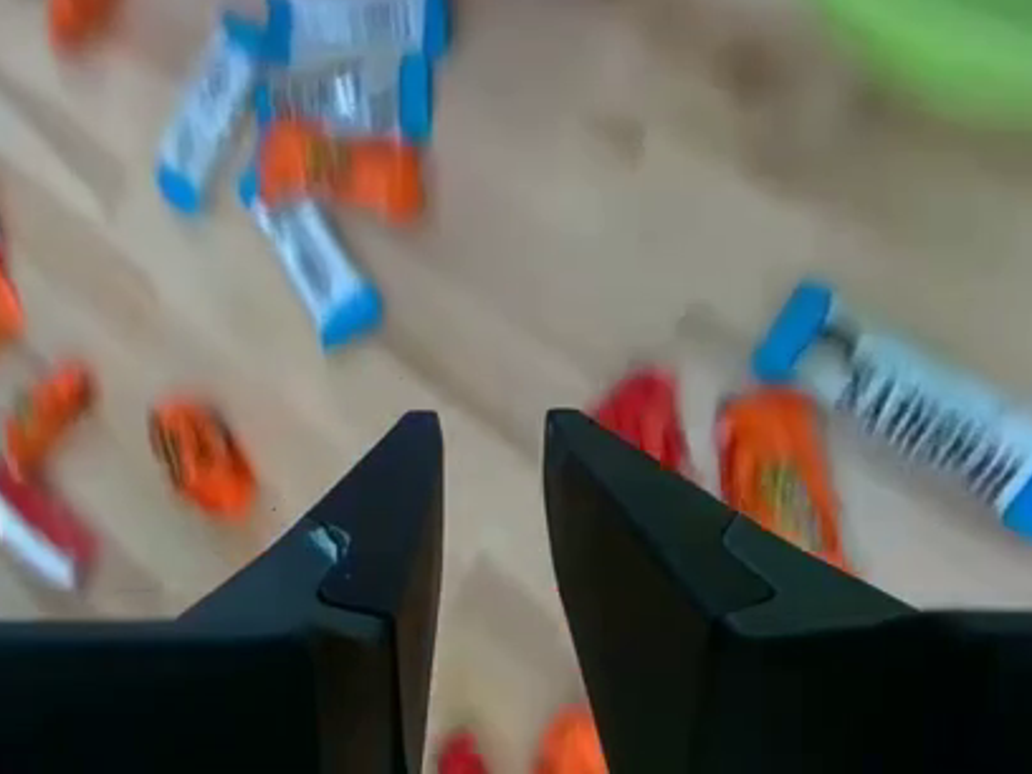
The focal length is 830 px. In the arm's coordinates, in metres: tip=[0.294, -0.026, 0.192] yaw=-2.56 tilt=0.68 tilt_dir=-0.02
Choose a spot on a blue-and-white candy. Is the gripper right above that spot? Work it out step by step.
Blue-and-white candy: at (932, 405)
Going straight down, the gripper lands at: (788, 376)
Offset right in the image ≈ 0.041 m
Offset up in the image ≈ -0.008 m
Image right, in the arm's axes = (cos(yaw), sin(yaw)) = (cos(-2.56), sin(-2.56)) = (-0.836, -0.549)
Image up, in the arm's axes = (-sin(yaw), cos(yaw)) = (0.549, -0.836)
Move = offset right × image right + offset up × image up = 0.041 × (-0.836, -0.549) + (-0.008) × (0.549, -0.836) = (-0.039, -0.016) m
Target = tip + move = (0.294, -0.026) + (-0.039, -0.016) = (0.255, -0.042) m
Distance to move = √((-0.039)² + (-0.016)²) = 0.042 m
Lined up (within 0.02 m)? 0.042 ≥ 0.02, so no
